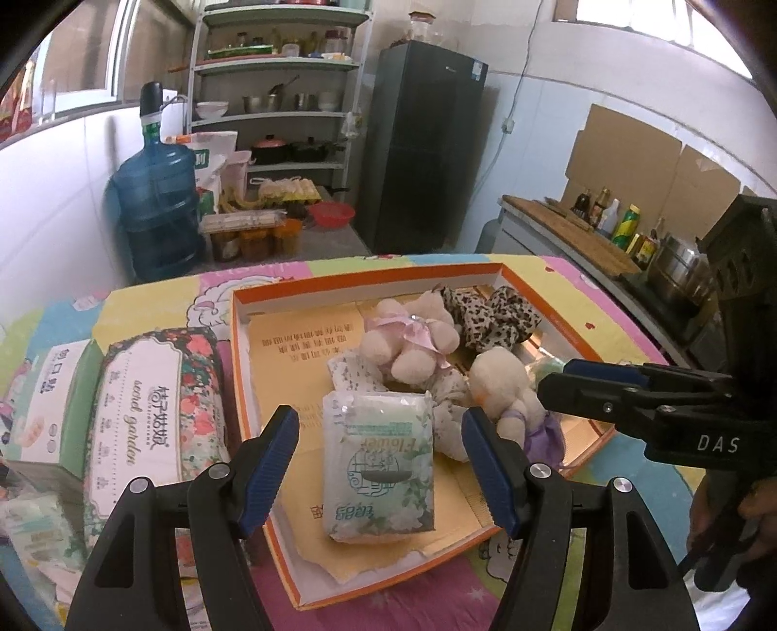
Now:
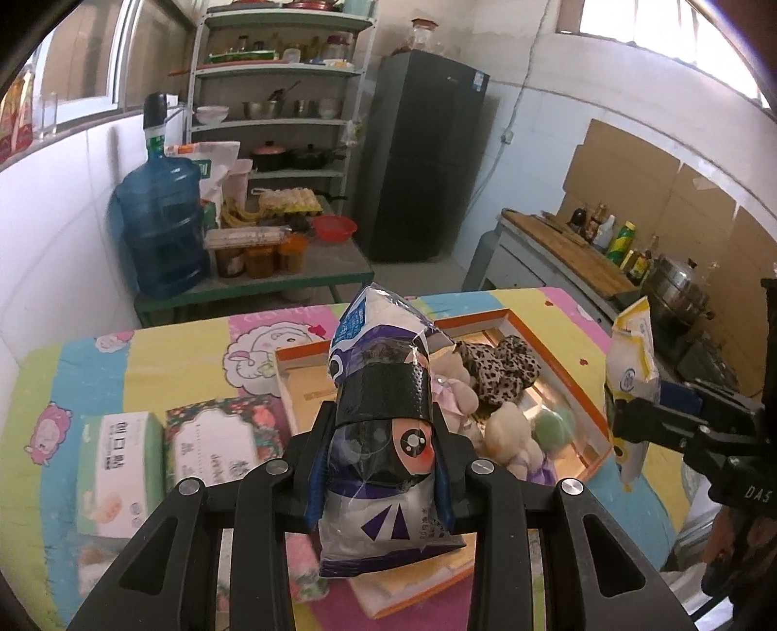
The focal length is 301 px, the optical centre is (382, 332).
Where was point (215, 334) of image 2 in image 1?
[185, 288]
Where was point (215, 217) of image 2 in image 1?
[213, 205]
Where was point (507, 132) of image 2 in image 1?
[508, 121]
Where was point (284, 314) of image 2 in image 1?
[257, 269]
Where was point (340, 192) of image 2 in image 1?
[342, 184]
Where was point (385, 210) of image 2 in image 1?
[387, 201]
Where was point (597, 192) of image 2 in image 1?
[600, 177]
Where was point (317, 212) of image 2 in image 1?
[316, 200]
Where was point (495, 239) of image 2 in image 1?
[497, 226]
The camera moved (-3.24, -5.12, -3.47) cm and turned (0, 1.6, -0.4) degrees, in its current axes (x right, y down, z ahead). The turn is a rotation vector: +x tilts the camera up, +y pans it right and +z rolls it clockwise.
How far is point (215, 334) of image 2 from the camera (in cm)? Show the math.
Same point in image 1: (185, 288)
Lens distortion: too large to triangulate
Depth by eye ~ 30.0 cm
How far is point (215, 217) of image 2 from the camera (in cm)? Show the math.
Same point in image 1: (213, 205)
Lens distortion: too large to triangulate
Depth by eye ~ 99.0 cm
